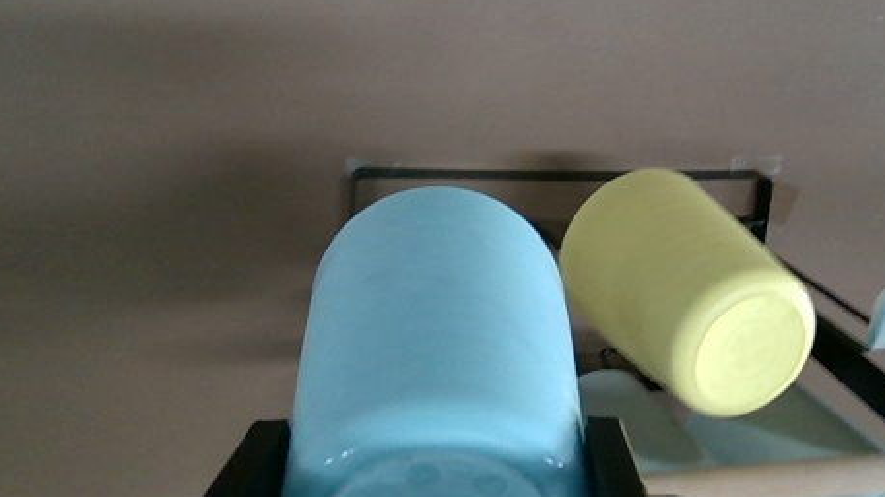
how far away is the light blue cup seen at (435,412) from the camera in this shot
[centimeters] The depth is 13.6 cm.
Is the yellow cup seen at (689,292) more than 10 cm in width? nope
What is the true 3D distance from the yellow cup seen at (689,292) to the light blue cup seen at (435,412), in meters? Roughly 0.168 m in a straight line.
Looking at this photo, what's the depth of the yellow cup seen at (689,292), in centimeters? Somewhere near 28.1 cm.
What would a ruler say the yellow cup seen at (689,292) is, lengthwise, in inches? I make the yellow cup seen at (689,292) about 4.3 in.
